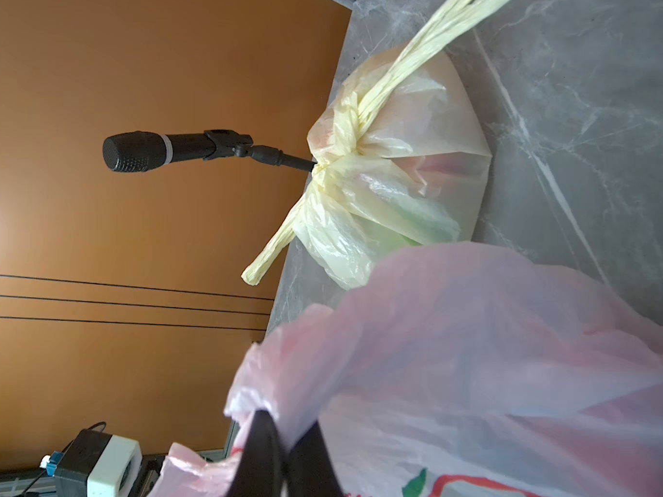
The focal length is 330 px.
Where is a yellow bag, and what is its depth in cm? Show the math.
Pixel: (396, 141)
Edges: (340, 89), (490, 159)
Size in pixels = sqrt((490 - 340)**2 + (159 - 89)**2) = 166 px
Actual size ~ 16.0 cm
Depth = focal length * actual size / size in pixels = 330 * 16.0 / 166 = 31.8 cm
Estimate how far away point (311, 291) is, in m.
0.564
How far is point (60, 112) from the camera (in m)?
0.534
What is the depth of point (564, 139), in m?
0.258
